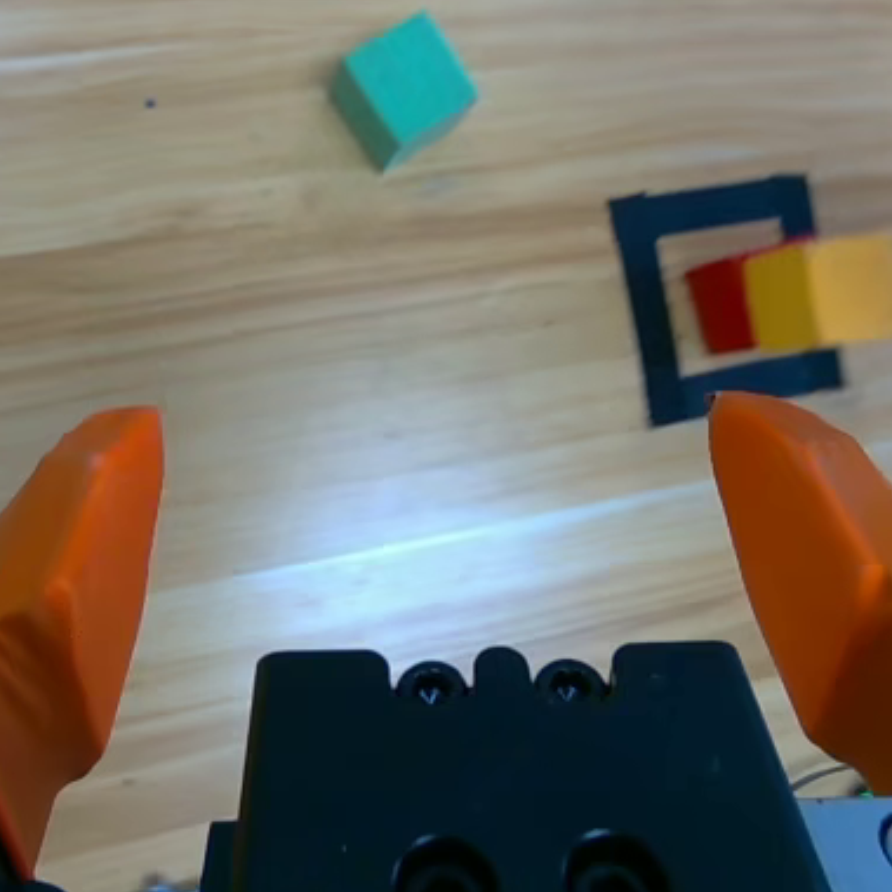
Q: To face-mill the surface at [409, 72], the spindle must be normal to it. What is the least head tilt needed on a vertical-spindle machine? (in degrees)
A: About 1°
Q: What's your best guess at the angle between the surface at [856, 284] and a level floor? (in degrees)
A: About 1°
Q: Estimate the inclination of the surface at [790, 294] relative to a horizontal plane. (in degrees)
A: About 87°
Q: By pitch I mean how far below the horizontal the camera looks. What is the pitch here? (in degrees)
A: About 75°
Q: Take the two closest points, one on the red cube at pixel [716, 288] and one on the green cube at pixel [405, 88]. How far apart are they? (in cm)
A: About 12.4 centimetres
